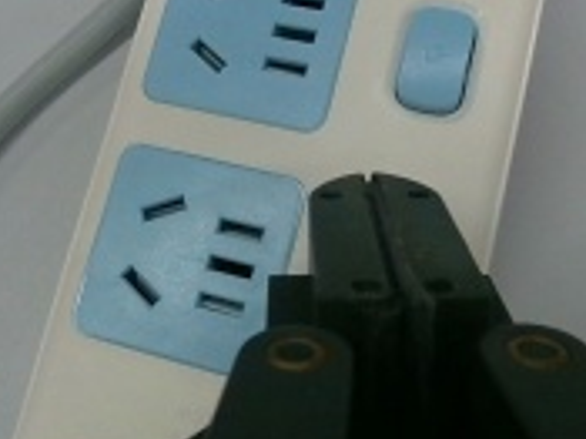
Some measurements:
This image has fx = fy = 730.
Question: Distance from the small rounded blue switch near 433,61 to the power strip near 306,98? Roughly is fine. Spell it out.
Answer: twenty-two millimetres

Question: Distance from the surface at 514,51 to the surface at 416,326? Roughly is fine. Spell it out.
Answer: sixty-three millimetres

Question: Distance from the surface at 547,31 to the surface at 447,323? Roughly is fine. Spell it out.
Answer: ninety-seven millimetres

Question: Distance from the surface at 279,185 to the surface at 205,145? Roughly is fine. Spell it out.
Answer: fifteen millimetres

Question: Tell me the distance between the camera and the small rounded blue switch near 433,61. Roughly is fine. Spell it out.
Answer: one hundred twenty millimetres

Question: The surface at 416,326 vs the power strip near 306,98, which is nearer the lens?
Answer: the surface at 416,326

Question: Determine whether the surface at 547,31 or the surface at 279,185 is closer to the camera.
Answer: the surface at 279,185

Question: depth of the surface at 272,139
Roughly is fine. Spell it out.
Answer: one hundred twenty-four millimetres

